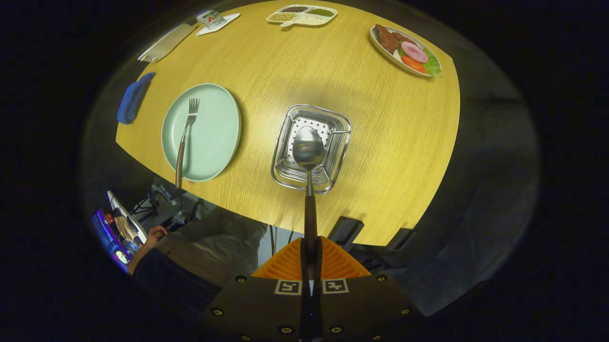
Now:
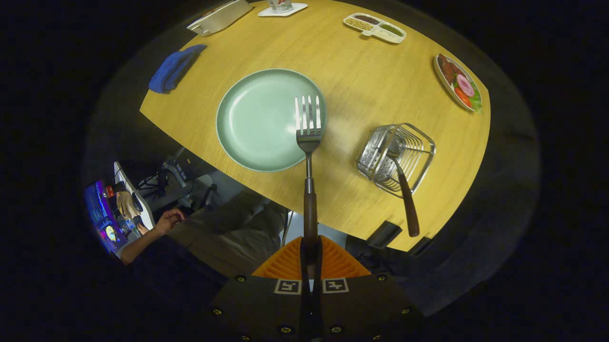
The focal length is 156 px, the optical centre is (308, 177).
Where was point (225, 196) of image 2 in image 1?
[211, 208]
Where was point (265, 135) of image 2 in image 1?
[200, 148]
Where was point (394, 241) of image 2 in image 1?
[361, 236]
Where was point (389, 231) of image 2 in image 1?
[350, 227]
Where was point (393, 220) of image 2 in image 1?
[350, 214]
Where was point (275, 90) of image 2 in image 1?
[202, 105]
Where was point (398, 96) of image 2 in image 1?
[323, 77]
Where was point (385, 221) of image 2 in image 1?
[341, 217]
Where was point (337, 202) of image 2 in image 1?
[278, 202]
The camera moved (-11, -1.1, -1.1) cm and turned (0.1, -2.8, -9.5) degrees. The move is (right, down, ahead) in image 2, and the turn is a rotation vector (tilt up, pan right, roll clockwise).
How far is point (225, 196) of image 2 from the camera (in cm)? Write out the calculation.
In image 1: (211, 208)
Lens distortion: too large to triangulate
Depth by eye ≈ 133.0 cm
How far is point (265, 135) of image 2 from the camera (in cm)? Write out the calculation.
In image 1: (200, 148)
Lens distortion: too large to triangulate
Depth by eye ≈ 27.9 cm
